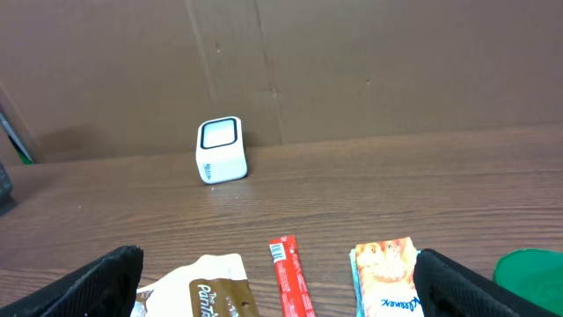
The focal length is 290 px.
the red packet offset above or below gripper aim (wrist camera): 16.9 cm down
gripper line to the snack bag located at 204,290, vertical (wrist cam): 16.8 cm down
lateral correction for the snack bag located at 204,290: Left
measured fingertip distance to the barcode: 25.8 cm
the snack bag located at 204,290 forward distance from tips along the gripper's axis: 13.1 cm
the red packet lateral side vs the fingertips: Right
